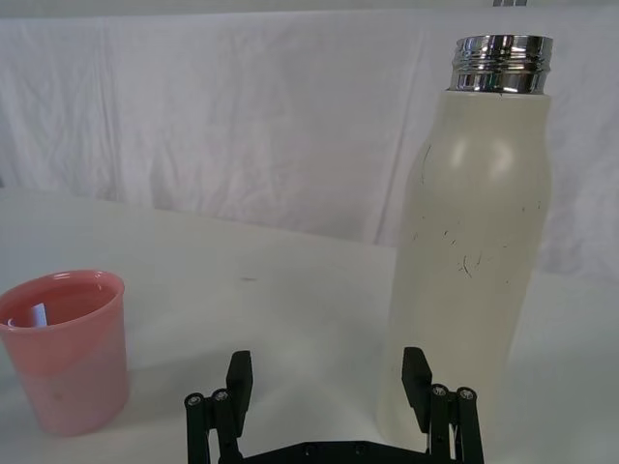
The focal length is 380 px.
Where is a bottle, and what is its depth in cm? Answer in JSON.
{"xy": [478, 186], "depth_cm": 15.0}
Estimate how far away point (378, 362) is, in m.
0.306
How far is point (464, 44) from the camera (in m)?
0.151
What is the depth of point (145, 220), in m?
0.609
